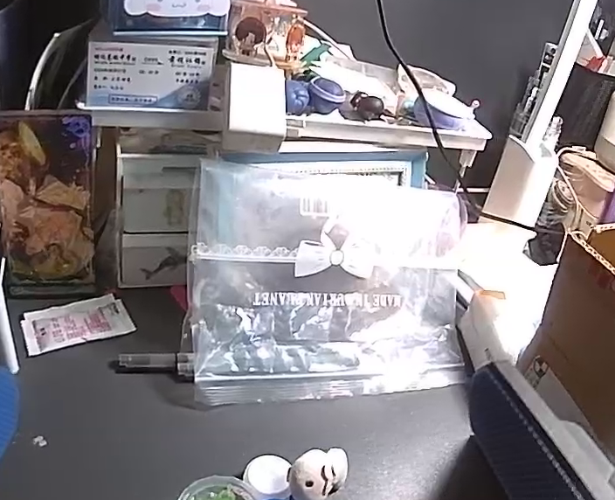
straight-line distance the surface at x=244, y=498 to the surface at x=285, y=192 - 21.3 centimeters
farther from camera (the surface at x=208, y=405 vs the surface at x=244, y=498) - the surface at x=208, y=405
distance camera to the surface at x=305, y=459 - 29.5 centimeters
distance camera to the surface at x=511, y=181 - 53.8 centimeters
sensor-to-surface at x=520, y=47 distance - 62.0 centimeters
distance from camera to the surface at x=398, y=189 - 43.0 centimeters
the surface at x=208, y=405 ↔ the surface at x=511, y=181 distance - 38.2 centimeters
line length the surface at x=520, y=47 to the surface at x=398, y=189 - 34.8 centimeters
